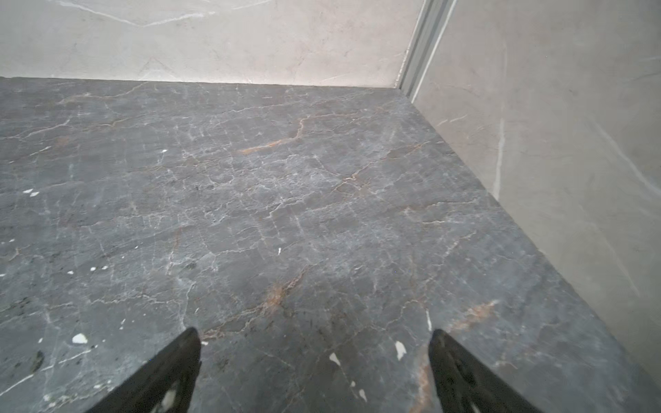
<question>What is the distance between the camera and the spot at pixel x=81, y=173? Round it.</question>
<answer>I'd say 0.23 m.</answer>
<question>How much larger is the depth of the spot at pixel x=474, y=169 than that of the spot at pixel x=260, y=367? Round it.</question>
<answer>0.21 m.</answer>
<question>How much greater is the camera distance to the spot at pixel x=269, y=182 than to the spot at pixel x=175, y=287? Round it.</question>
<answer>Something like 0.08 m.</answer>
